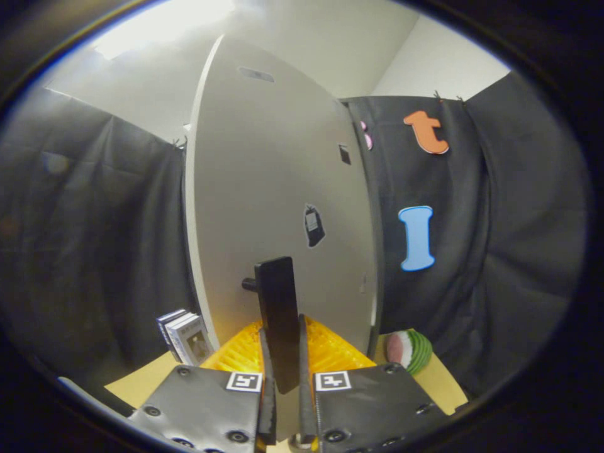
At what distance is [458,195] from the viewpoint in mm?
705

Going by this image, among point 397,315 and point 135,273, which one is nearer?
point 135,273

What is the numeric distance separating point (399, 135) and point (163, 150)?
1164 millimetres

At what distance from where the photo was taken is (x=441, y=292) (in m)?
0.759

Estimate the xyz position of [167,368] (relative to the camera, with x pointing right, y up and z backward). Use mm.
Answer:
(-513, -628, -474)

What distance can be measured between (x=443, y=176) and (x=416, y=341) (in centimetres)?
77.4

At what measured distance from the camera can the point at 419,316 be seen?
798 mm

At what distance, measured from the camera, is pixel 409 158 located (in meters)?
0.778

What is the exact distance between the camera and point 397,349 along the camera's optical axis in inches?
22.18

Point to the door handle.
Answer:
[277, 309]

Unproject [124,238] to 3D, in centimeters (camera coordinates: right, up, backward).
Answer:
(-73.4, -4.6, -62.3)

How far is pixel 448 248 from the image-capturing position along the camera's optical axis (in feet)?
2.431

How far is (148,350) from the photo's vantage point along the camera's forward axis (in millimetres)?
556

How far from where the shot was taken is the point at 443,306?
754mm

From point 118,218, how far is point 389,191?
1157 millimetres

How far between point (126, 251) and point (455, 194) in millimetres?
1435

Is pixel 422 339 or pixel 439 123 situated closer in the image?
pixel 422 339

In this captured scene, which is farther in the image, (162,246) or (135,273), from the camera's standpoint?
(162,246)
